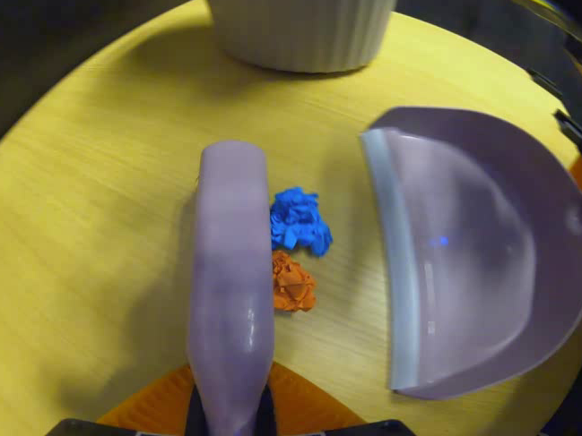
Judge whether pixel column 27, row 155 lies more than 50 centimetres away from the camera. no
Pixel column 135, row 252 is how far from pixel column 56, row 226? Write numbers in words. eight centimetres
9 centimetres — is pixel column 333, row 354 closer than that to the camera? no
Which is nearer to us in this shot, pixel column 56, row 226 or pixel column 87, row 425? pixel column 87, row 425
How far from the camera would you say pixel column 360, row 81 is? Write numbers in words. twenty-seven centimetres
Along the viewing direction, how far away is pixel column 273, row 62? Write numbers in words. twenty-four centimetres
What distance is pixel column 135, row 252 from the camera at? Write numbers in words. seventeen centimetres
